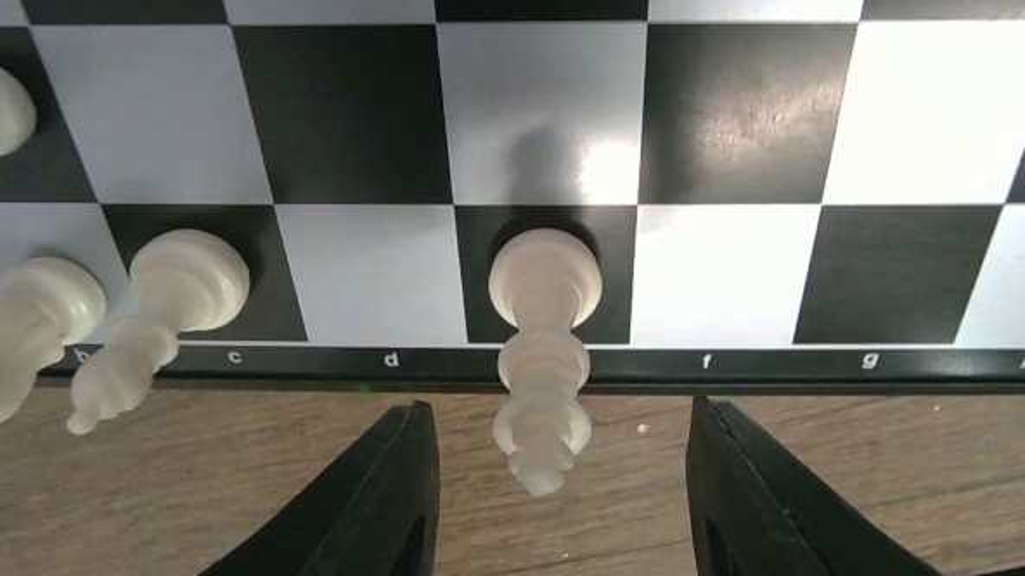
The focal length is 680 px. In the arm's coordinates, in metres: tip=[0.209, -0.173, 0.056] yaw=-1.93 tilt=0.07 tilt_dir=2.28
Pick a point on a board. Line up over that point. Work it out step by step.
Board: at (755, 33)
Where the gripper would land: (565, 441)
Offset right in the picture: about 0.029 m
Offset up in the picture: about 0.048 m
Picture right, in the arm's axes = (cos(yaw), sin(yaw)) = (cos(-1.93), sin(-1.93)) = (-0.352, -0.936)
Picture up, in the arm's axes = (-sin(yaw), cos(yaw)) = (0.936, -0.352)
Move = offset right * picture right + offset up * picture up = 0.029 * (-0.352, -0.936) + 0.048 * (0.936, -0.352) = (0.035, -0.044) m
Goal = tip + move = (0.209, -0.173) + (0.035, -0.044) = (0.244, -0.217) m
Length of the move = sqrt(0.035^2 + (-0.044)^2) = 0.056 m
Lined up before moving (within 0.02 m)? 0.056 >= 0.02, so no
